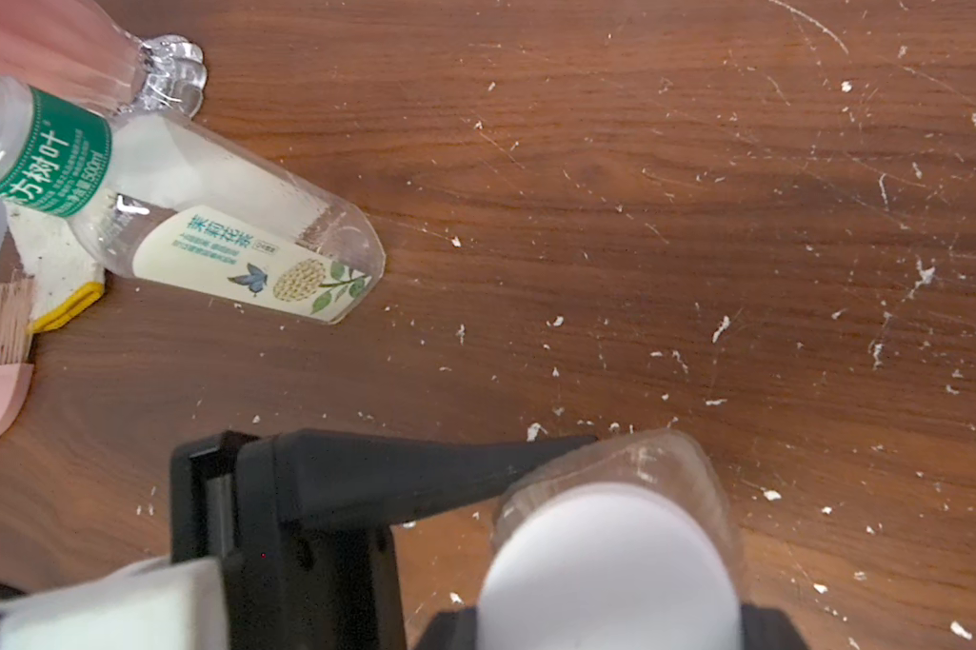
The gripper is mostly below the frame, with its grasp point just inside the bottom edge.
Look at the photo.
<question>Work out how much the end effector should move sideways and vertically to point at the small round white plastic cap located at (x=609, y=604). Measure in metres.</question>
<answer>0.003 m right / 0.011 m up.</answer>
<question>What left-right shift would put the TCP in line with the labelled bottle located at (x=190, y=216)?
A: 0.172 m right B: 0.172 m left</question>
<answer>B: 0.172 m left</answer>
<question>Tell me the distance from the viewpoint to the labelled bottle located at (x=190, y=216).
A: 0.144 m B: 1.036 m C: 0.278 m D: 0.536 m</question>
<answer>C: 0.278 m</answer>
<question>Depth of the small round white plastic cap located at (x=609, y=604) from the viewer?
A: 0.043 m B: 0.030 m C: 0.061 m D: 0.088 m</question>
<answer>D: 0.088 m</answer>
